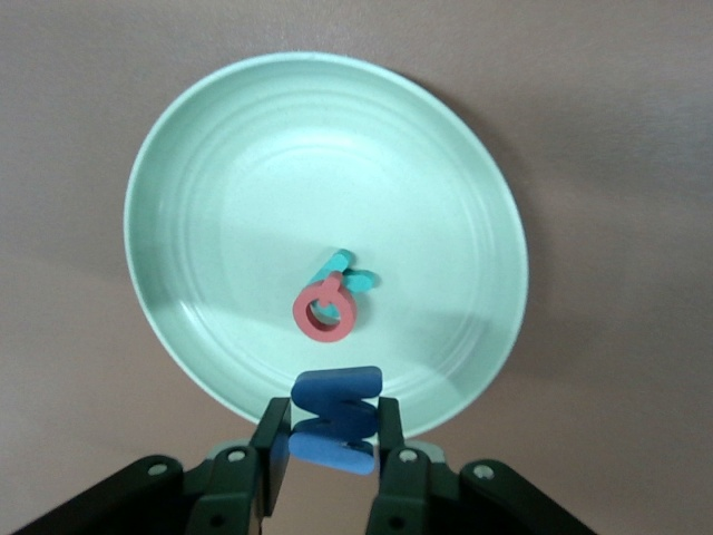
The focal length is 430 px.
- The spot at pixel (91, 324) and the blue letter at (334, 417): which of them is farther from the lens?
A: the spot at pixel (91, 324)
B: the blue letter at (334, 417)
- A
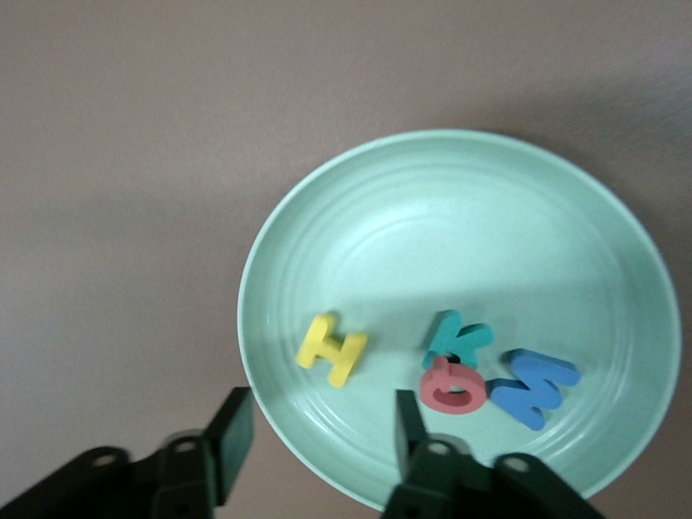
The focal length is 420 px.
- The spot at pixel (475, 105) and the spot at pixel (231, 204): which of them is farther from the lens?
A: the spot at pixel (231, 204)
B: the spot at pixel (475, 105)
- A
